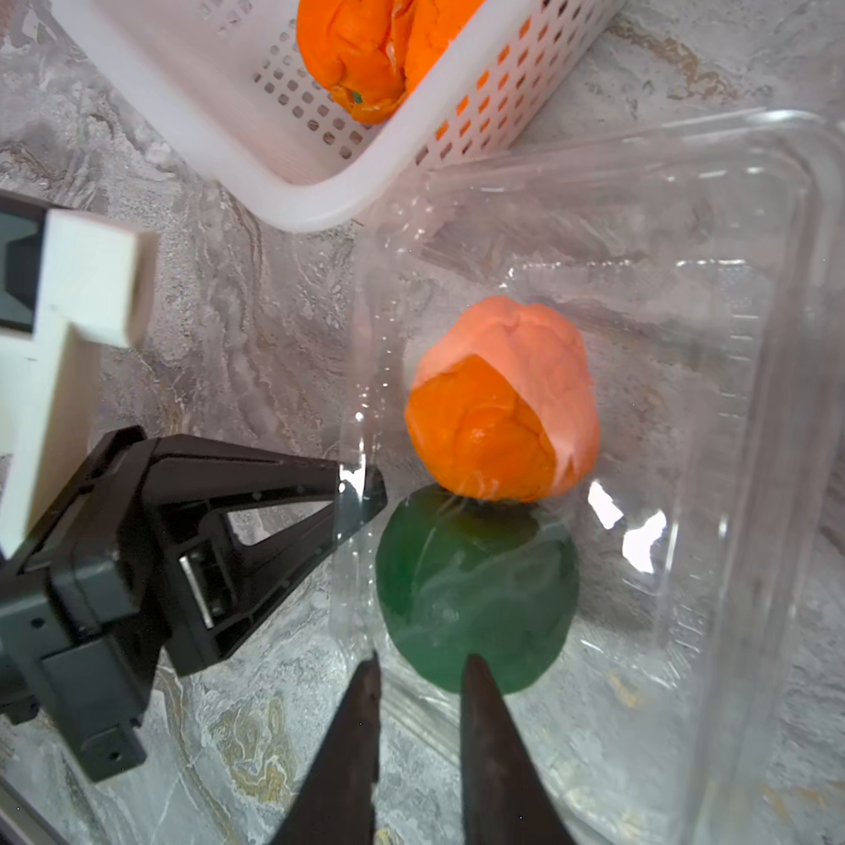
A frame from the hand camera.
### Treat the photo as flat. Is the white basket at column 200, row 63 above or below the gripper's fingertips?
above

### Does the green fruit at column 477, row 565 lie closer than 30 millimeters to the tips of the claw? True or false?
false

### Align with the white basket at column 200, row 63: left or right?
left

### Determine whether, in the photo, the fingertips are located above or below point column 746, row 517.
below

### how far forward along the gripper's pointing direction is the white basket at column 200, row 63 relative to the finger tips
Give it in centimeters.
28.0 centimeters

